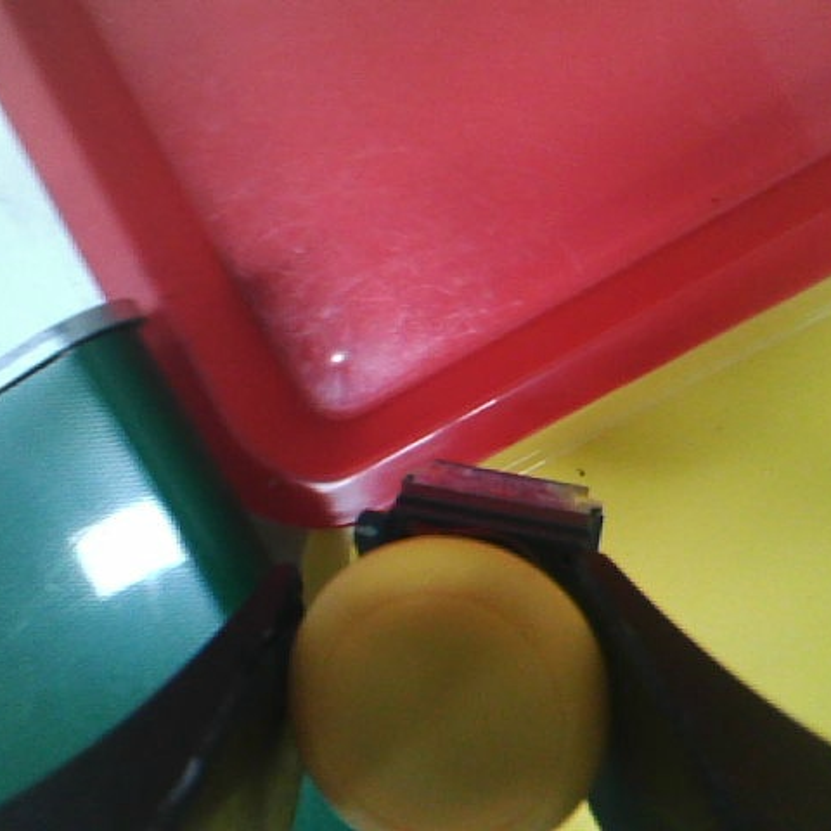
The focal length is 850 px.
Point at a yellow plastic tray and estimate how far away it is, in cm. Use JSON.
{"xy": [798, 570], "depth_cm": 22.8}
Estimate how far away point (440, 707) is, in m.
0.088
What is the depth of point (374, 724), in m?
0.089
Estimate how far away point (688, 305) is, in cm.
19.5
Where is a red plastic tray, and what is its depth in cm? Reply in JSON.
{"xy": [573, 210], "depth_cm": 22.7}
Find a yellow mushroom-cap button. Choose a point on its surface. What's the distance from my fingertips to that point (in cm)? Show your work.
Where the fingertips would meet: at (451, 629), depth ≈ 11.7 cm
Yellow mushroom-cap button: at (449, 679), depth ≈ 8.8 cm
Forward = object depth - fingertip depth = 8.8 - 11.7 = -2.9 cm
Right of the fingertips ≈ -0.1 cm
Down from the fingertips ≈ -0.3 cm
Distance = √(forward² + right² + down²) = √((-2.9)² + (-0.1)² + (-0.3)²) = 2.9 cm
